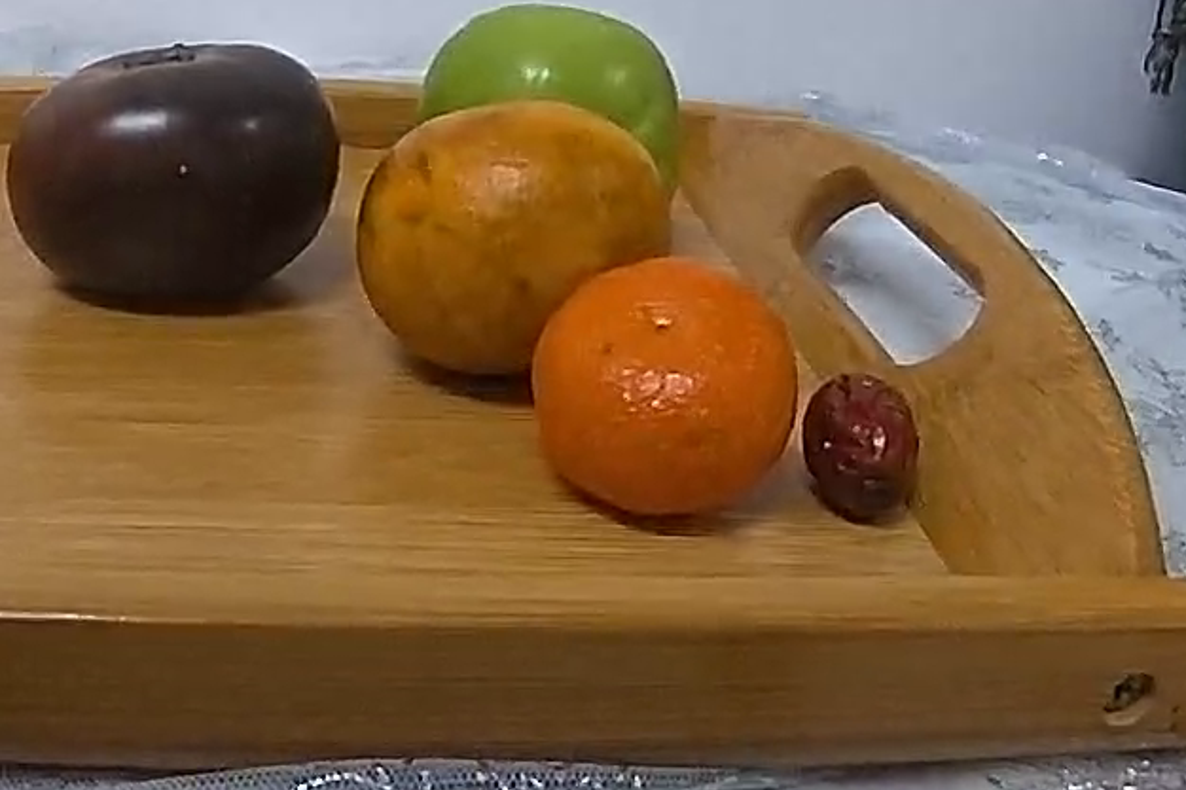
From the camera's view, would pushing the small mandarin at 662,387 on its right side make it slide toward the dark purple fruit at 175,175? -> yes
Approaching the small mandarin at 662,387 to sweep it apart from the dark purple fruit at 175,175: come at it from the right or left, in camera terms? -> left
